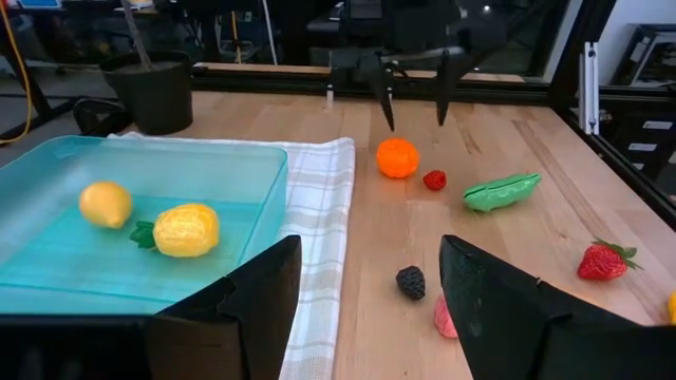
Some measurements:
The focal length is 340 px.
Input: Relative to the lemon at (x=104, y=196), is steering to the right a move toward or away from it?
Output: away from
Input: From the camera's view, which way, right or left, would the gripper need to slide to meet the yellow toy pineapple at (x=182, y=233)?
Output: left
